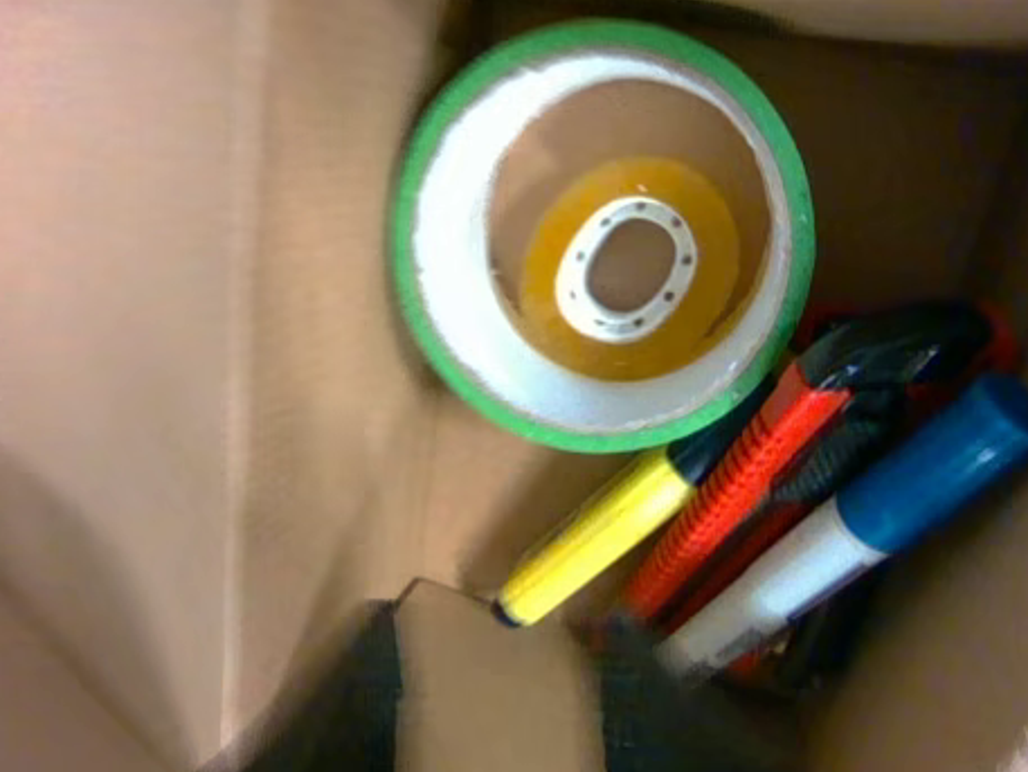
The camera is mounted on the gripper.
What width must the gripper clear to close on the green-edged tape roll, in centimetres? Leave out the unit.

9.2

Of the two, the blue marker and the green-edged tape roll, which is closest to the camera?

blue marker

